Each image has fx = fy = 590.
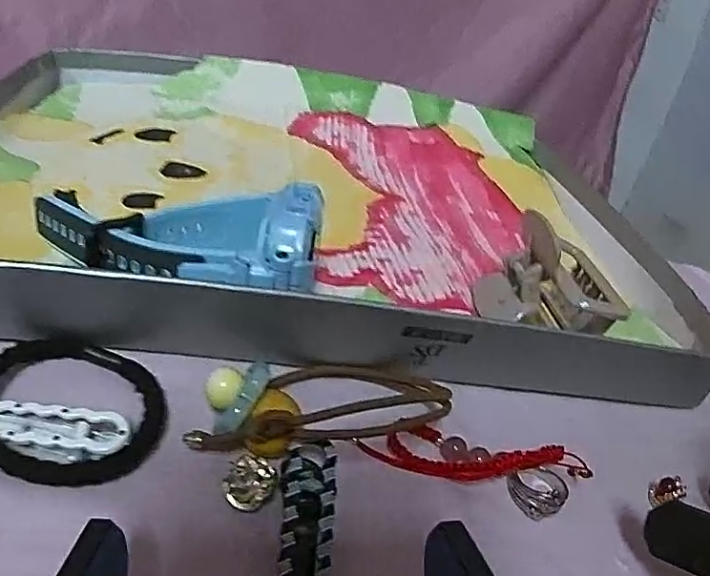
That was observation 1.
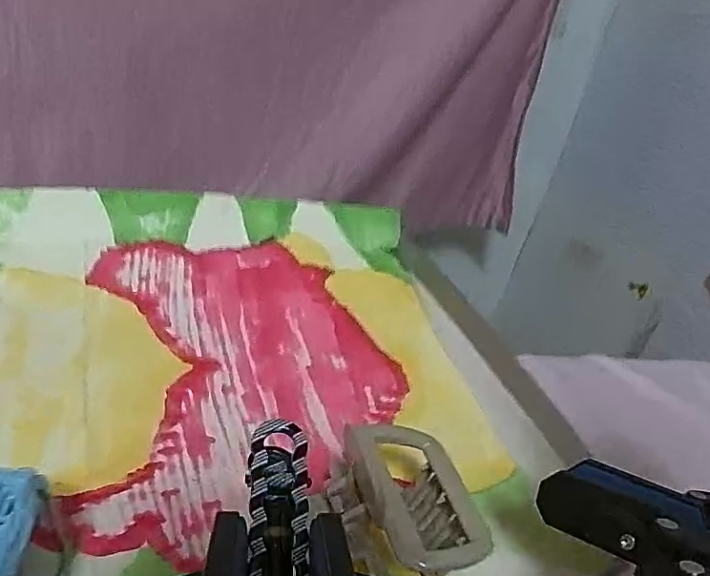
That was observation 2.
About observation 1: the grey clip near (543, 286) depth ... 22.3 cm.
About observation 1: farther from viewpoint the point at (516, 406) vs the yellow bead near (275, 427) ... The point at (516, 406).
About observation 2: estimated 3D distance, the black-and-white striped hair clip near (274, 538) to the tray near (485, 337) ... 20.2 cm.
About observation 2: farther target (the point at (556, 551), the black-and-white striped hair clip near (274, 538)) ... The point at (556, 551).
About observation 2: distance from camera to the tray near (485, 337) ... 29.3 cm.
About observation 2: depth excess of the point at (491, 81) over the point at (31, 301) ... 84.4 cm.
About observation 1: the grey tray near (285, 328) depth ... 17.1 cm.
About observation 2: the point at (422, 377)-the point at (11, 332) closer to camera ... The point at (11, 332).
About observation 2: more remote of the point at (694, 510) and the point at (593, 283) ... The point at (593, 283).
